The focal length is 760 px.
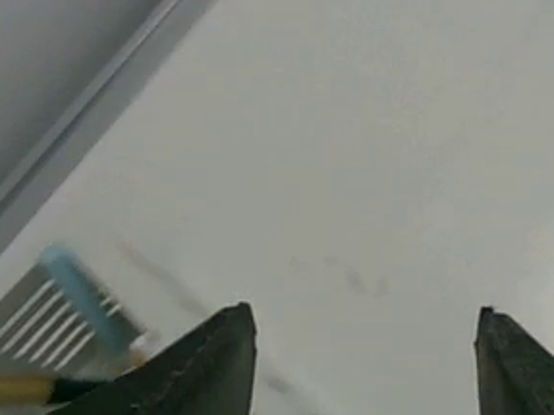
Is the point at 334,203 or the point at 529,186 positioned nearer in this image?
the point at 529,186

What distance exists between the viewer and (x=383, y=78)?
50.9 centimetres

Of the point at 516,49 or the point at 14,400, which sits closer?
the point at 14,400

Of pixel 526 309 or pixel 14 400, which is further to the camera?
pixel 526 309

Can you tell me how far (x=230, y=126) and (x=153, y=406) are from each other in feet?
1.449

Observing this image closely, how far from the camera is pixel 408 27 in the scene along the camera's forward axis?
517 millimetres

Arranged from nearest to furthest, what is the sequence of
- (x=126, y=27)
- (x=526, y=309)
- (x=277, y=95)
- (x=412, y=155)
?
1. (x=526, y=309)
2. (x=412, y=155)
3. (x=277, y=95)
4. (x=126, y=27)

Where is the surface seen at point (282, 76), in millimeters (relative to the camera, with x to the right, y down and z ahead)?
(6, -91, 533)

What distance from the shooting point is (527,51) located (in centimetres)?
48.4

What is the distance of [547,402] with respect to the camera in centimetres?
9.1

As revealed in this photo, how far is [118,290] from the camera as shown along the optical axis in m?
0.363

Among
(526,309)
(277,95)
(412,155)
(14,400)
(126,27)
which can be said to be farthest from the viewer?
(126,27)

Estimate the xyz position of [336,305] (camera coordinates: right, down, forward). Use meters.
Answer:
(0.037, 0.060, 0.463)

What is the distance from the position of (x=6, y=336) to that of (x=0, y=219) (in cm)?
19.7

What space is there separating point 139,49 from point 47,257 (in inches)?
10.35

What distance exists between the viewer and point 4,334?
39.5 centimetres

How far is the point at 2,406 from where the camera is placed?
366 millimetres

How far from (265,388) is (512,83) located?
27.0cm

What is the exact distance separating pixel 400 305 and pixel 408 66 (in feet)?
0.541

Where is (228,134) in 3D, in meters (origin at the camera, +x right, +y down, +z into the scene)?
(-0.031, -0.050, 0.529)

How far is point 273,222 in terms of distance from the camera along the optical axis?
49.6 centimetres

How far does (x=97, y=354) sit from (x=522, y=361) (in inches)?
14.76

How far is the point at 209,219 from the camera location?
51.1 centimetres
